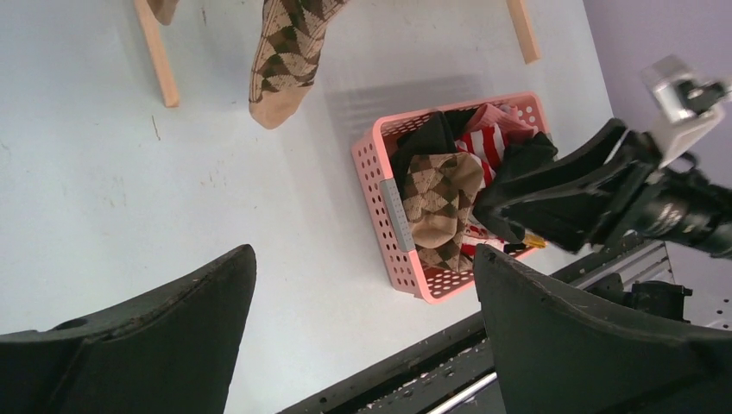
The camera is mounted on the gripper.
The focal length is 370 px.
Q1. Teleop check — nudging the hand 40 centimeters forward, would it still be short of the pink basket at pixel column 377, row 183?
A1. No.

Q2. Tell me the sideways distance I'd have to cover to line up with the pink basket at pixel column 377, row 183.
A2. 1.3 centimeters to the right.

